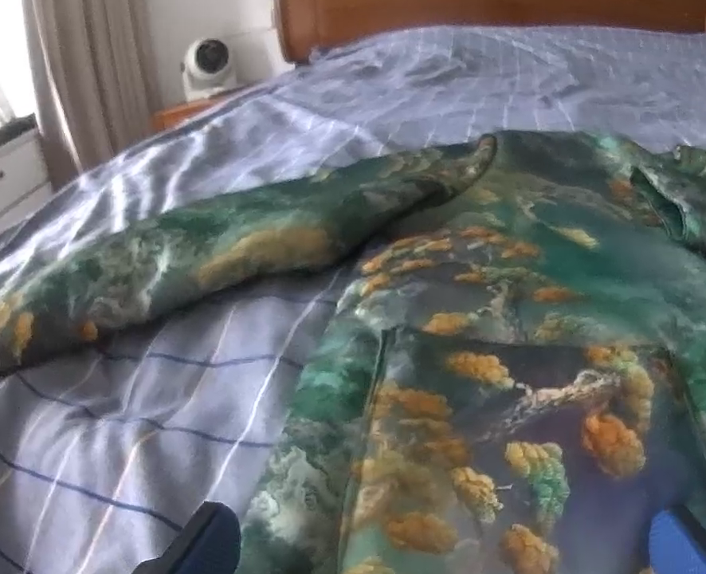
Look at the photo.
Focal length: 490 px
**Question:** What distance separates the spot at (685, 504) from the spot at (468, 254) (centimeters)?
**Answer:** About 18.9 centimeters.

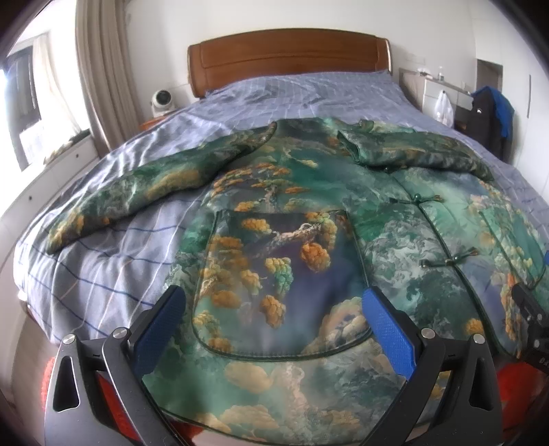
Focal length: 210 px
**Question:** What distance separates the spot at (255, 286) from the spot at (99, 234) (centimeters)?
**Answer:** About 28.6 centimeters.

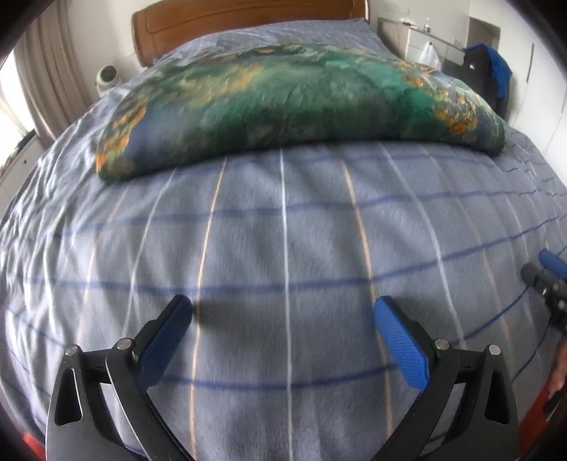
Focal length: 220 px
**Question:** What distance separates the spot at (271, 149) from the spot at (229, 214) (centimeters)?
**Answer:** About 7.3 centimeters.

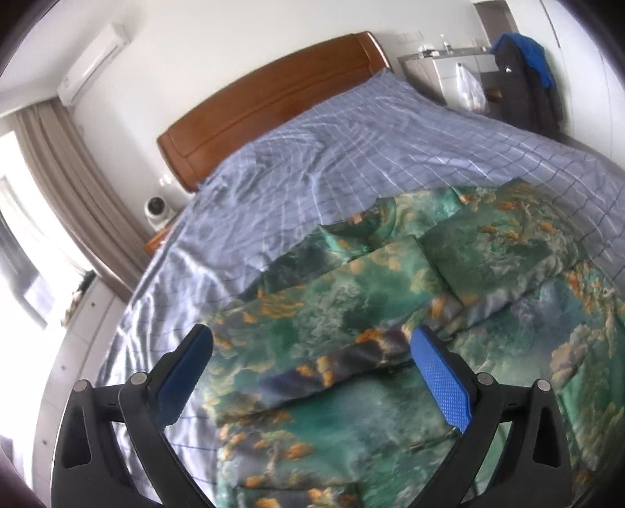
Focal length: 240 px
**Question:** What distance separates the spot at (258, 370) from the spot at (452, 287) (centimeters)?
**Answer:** About 24.2 centimeters.

